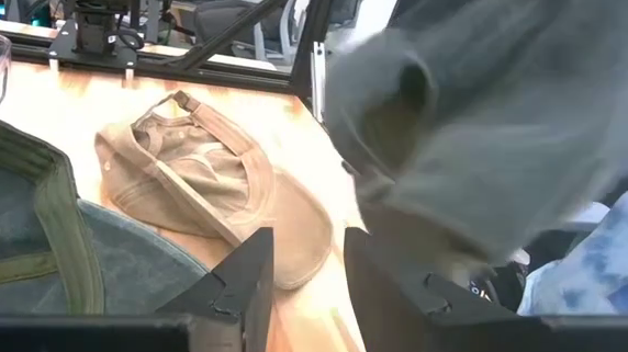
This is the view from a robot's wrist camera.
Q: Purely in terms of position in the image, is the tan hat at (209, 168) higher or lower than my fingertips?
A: higher
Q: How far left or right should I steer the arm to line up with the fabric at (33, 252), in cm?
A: left: 17.0cm
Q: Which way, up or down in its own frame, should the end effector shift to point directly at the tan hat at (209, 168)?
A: down
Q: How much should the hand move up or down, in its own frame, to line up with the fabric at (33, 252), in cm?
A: down: 6.5cm
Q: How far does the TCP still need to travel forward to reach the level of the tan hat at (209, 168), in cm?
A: 27.1cm
